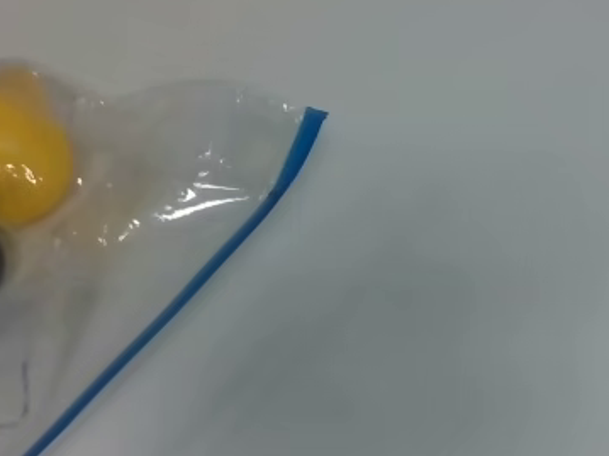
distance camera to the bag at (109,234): 0.53 m.
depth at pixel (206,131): 0.58 m.
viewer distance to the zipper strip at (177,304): 0.49 m.
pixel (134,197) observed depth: 0.55 m.
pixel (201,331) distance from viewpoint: 0.48 m.
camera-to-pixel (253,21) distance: 0.65 m.
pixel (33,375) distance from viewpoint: 0.48 m.
